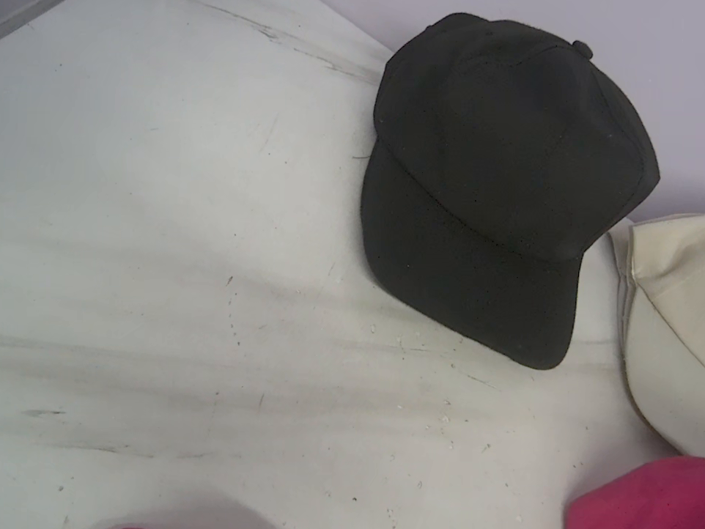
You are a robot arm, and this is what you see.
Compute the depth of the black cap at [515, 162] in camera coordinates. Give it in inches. 12.4 inches
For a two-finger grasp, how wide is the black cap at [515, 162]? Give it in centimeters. 18.7 centimeters
